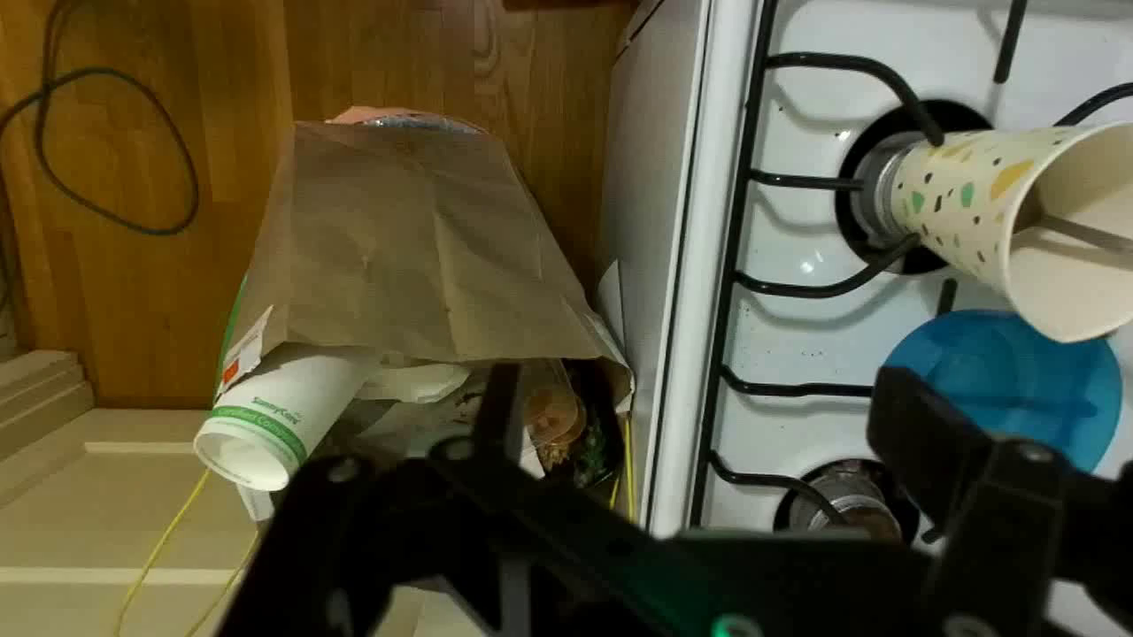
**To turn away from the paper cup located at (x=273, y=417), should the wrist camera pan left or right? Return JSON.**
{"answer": "right"}

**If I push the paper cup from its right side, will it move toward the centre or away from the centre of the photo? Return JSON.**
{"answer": "away from the centre"}

